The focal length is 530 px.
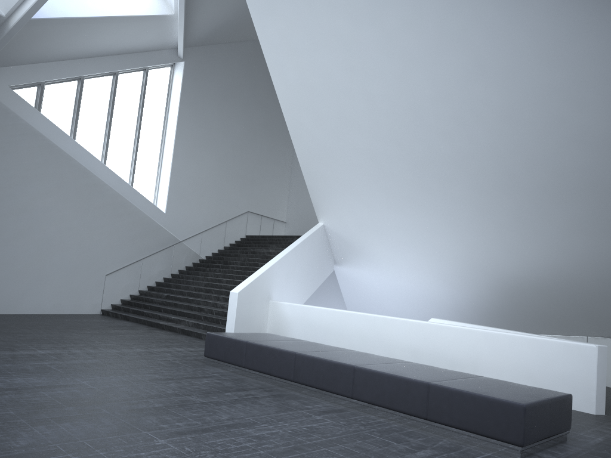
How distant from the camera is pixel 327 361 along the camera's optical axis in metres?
7.50

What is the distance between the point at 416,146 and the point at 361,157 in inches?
82.0

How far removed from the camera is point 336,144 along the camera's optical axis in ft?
46.2

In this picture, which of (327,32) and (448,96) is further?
(327,32)

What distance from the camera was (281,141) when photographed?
26474mm

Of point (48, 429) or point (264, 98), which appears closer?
point (48, 429)

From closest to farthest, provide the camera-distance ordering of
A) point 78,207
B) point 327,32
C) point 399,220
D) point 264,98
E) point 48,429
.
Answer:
point 48,429 < point 327,32 < point 399,220 < point 78,207 < point 264,98

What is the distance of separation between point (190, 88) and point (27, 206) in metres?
8.15

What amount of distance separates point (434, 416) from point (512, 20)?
6.12m

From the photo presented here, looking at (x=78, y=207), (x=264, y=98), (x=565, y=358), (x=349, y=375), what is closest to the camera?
(x=349, y=375)

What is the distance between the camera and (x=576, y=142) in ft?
29.7

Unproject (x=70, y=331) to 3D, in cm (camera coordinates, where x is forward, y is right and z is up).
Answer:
(1220, -543, -236)

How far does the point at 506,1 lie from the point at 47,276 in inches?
542

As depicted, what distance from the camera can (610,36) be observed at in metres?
7.49

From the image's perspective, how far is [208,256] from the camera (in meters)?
21.5

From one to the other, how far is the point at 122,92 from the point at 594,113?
15.1 metres

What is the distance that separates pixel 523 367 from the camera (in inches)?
365

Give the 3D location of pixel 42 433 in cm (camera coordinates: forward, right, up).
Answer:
(486, -241, -188)

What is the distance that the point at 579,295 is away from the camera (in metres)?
11.7

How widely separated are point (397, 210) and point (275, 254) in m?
6.71

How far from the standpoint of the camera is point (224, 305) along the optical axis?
1498 centimetres

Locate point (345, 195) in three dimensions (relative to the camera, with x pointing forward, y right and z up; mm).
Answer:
(15667, 1175, 981)
